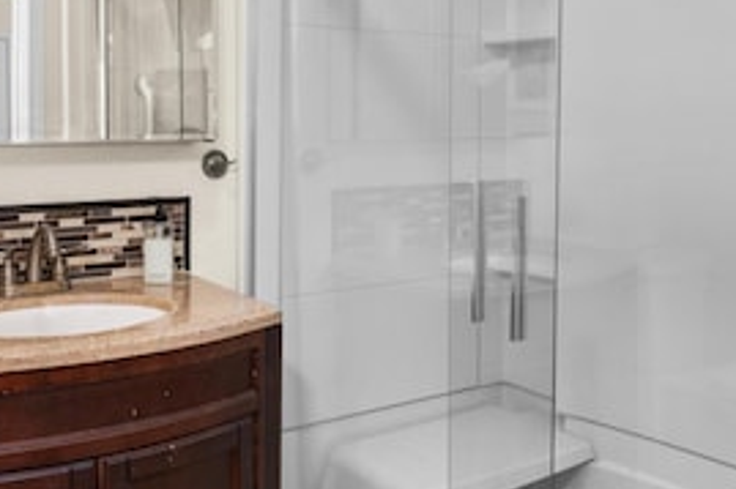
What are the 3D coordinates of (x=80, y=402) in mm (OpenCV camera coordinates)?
(-434, 236, 1180)

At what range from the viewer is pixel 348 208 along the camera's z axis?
179 centimetres

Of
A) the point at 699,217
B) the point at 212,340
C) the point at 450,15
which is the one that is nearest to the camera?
the point at 212,340

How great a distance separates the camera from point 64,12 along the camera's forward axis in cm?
151

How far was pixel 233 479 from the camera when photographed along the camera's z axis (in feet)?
4.63

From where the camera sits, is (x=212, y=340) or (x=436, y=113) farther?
(x=436, y=113)

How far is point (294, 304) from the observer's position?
193 centimetres

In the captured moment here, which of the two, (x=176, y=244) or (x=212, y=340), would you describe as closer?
(x=212, y=340)

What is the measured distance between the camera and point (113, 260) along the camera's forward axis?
5.48 feet

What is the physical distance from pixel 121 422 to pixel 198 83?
0.82 m

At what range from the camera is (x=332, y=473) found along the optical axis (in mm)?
1865

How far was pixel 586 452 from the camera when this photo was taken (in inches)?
77.4

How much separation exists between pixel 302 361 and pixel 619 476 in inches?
29.4

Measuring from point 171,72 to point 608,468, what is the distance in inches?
52.1

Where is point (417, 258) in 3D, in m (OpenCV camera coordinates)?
(0.09, 0.02, 1.71)

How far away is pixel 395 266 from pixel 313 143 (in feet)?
1.10

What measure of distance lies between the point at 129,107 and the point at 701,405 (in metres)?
1.37

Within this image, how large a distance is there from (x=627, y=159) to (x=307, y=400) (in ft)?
3.01

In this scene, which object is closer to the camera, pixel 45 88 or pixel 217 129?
pixel 45 88

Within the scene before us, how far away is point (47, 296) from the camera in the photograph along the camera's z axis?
150 cm

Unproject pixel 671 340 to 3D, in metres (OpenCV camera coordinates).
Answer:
(0.64, 0.20, 1.91)

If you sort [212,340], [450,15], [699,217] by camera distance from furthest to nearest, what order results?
1. [699,217]
2. [450,15]
3. [212,340]

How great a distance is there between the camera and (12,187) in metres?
1.52
